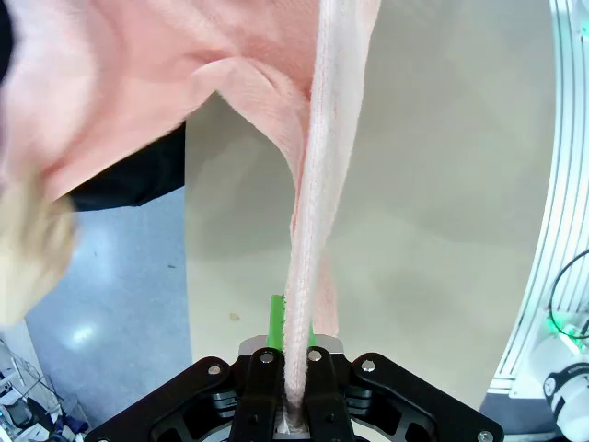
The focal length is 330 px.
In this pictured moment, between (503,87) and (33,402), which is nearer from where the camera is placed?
(503,87)

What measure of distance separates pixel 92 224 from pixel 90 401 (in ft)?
6.071

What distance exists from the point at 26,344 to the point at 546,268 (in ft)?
13.254

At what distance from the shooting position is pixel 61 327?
7.379 feet

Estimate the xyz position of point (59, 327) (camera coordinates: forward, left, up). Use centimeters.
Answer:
(226.1, 199.5, -86.0)

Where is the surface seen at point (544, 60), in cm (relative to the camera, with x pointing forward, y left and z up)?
(35.6, -37.9, 25.1)

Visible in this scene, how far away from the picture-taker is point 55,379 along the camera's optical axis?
2.540 m

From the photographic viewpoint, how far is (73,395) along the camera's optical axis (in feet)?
8.211

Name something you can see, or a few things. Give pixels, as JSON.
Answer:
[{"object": "towel", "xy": [308, 221]}]

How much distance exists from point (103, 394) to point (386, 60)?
10.111 ft

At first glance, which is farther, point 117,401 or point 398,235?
point 117,401

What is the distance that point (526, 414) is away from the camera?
1395 mm

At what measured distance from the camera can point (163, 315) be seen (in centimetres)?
182.4

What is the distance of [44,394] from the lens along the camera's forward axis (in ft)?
8.348

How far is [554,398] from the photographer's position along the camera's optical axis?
438mm

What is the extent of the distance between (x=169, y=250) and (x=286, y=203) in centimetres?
135.1

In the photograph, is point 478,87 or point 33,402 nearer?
point 478,87

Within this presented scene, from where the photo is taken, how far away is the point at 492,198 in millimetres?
432
